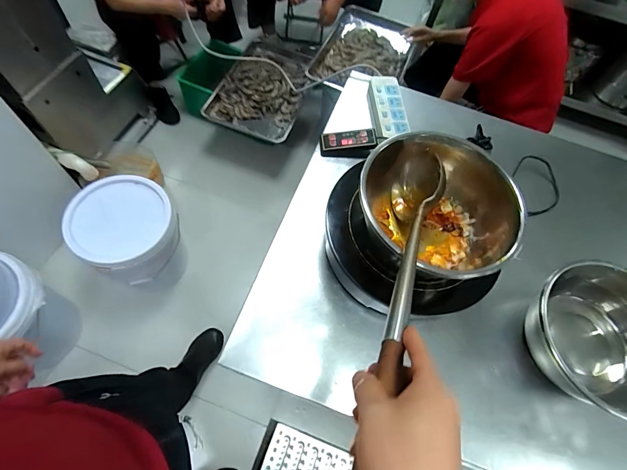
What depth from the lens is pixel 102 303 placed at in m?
1.406

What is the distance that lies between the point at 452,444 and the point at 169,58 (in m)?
2.377

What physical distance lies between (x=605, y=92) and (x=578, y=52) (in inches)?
10.16

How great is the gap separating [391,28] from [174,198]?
130.9cm

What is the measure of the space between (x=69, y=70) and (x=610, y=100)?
2408 millimetres

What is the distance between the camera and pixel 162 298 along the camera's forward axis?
4.794ft

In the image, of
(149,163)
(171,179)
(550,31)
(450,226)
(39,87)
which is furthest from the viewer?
(171,179)

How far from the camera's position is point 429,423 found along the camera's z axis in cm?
21.4

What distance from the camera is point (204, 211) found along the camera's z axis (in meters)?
1.727

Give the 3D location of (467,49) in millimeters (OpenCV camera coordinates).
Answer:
(492, -593, 1100)

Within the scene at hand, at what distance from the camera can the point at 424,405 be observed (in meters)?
0.225

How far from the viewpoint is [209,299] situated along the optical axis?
4.867ft

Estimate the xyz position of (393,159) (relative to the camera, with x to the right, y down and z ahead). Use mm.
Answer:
(140, -133, 604)

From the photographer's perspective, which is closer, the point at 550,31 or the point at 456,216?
the point at 456,216

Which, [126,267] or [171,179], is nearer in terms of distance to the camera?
[126,267]

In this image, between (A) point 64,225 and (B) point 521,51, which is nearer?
(B) point 521,51

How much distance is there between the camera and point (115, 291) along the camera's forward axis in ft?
4.729

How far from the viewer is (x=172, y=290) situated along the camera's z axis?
4.870 feet

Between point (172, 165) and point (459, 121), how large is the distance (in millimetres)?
1412

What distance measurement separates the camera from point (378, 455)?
21.1 centimetres

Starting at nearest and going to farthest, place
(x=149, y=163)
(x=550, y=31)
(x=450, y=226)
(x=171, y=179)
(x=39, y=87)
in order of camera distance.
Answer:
1. (x=450, y=226)
2. (x=550, y=31)
3. (x=39, y=87)
4. (x=149, y=163)
5. (x=171, y=179)

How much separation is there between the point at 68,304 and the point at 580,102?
2.633 metres

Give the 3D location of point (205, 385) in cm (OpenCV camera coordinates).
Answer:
(-41.1, 57.2, 131.1)
